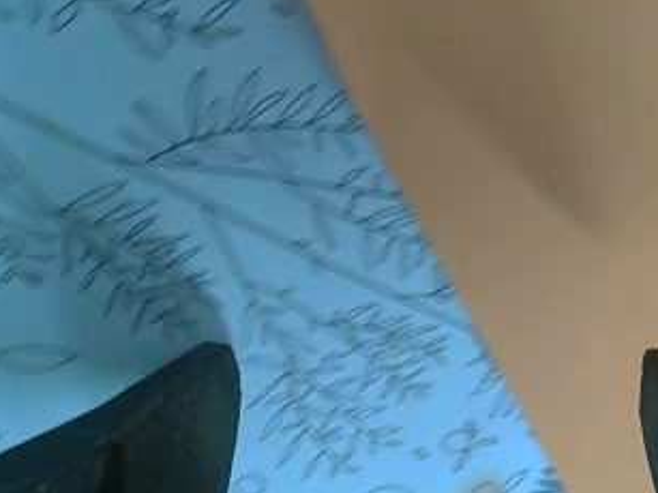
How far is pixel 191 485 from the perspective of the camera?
4.94 inches

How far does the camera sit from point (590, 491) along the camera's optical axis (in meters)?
0.203

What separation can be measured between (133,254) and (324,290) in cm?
3.4

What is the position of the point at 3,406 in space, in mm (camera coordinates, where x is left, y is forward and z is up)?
(54, 147, -27)

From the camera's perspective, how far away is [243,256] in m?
0.147

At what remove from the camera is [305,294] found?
0.505 feet

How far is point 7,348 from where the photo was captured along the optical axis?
14.3 centimetres

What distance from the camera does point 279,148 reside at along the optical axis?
0.140m

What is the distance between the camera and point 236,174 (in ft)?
0.460

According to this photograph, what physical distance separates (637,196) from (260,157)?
0.078m

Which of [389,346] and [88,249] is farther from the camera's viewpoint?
[389,346]

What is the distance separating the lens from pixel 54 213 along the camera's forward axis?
0.135 metres

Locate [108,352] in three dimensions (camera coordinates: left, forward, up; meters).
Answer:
(0.037, 0.148, -0.018)

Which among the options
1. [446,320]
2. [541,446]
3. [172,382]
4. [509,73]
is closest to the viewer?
[172,382]

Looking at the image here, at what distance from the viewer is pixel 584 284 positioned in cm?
17.2

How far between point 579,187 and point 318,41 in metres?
0.061

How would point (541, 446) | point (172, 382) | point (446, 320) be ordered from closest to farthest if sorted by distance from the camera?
point (172, 382) < point (446, 320) < point (541, 446)

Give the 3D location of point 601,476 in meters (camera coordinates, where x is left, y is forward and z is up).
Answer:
(-0.068, 0.202, -0.057)

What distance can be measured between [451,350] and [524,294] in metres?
0.019

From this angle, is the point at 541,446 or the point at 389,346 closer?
the point at 389,346

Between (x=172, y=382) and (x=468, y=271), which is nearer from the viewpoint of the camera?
(x=172, y=382)

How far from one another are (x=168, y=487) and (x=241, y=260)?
0.045 metres

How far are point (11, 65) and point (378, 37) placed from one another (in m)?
0.054
